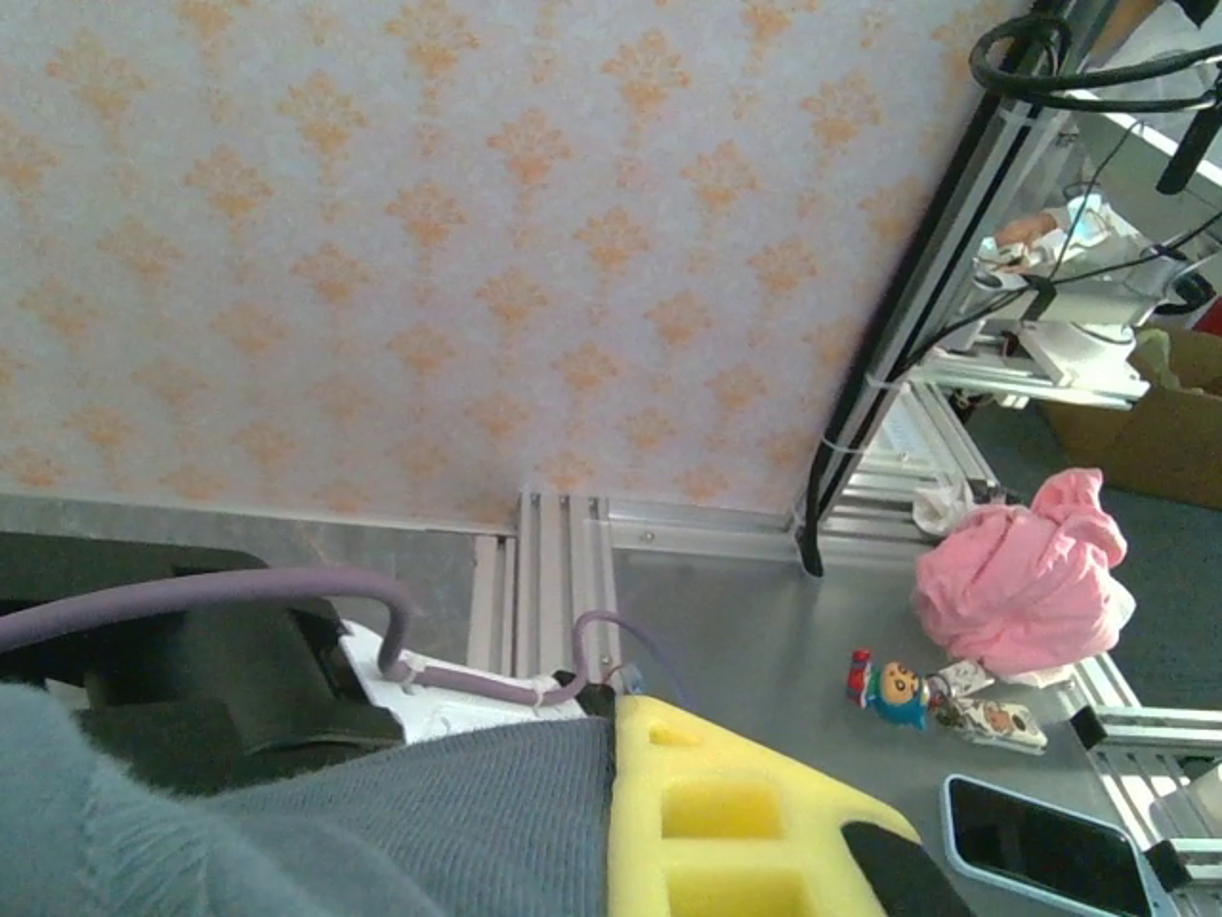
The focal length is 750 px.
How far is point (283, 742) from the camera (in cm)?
20.7
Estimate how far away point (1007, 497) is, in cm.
77.6
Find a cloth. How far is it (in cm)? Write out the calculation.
Pixel: (1016, 593)
Endpoints: (922, 625), (1126, 544)
Span in pixels = sqrt((1126 - 922)**2 + (625 - 544)**2) = 219 px
Actual span ~ 18.7 cm
Distance from the camera = focal length * actual span / span in pixels = 750 * 18.7 / 219 = 64.0 cm
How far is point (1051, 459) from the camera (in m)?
2.360
